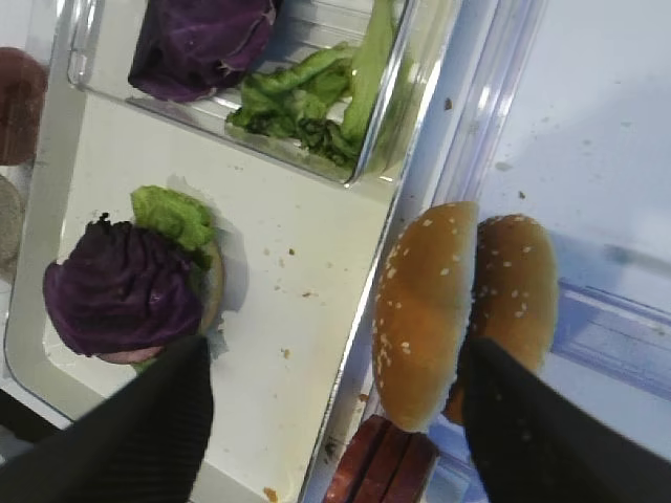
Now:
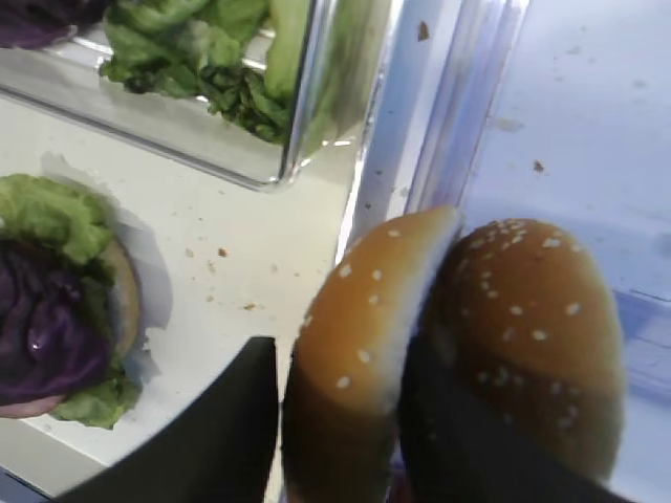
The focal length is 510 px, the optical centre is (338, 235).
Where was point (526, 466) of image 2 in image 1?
on the gripper
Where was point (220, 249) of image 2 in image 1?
[290, 249]
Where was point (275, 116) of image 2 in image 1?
[345, 150]
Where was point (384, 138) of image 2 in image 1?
[417, 173]
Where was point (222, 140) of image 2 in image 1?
[304, 169]
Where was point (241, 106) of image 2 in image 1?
[324, 143]
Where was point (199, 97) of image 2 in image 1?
[294, 139]
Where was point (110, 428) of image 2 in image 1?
hidden
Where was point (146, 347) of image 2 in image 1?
[220, 327]
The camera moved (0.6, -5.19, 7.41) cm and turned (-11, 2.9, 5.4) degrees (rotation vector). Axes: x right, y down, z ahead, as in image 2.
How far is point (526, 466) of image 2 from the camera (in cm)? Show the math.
Same point in image 1: it moves with the camera, so can't triangulate
Depth ≈ 6.9 cm
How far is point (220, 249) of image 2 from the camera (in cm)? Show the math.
Same point in image 1: (290, 249)
Lens distortion: small
Without the rotation = (290, 249) rotated by (11, -2.9, -5.4) degrees = (260, 156)
Disparity in y = 156 - 249 = -93 px
Pixels from centre = 156 - 235 = -79 px
Depth = (focal length × move down - pixels from centre × move ahead) / disparity = (510 × (-5.19) - (-79) × 7.41) / (-93) = (-2646.9 - (-585.39)) / (-93) = -2061.51 / (-93) = 22.2 cm
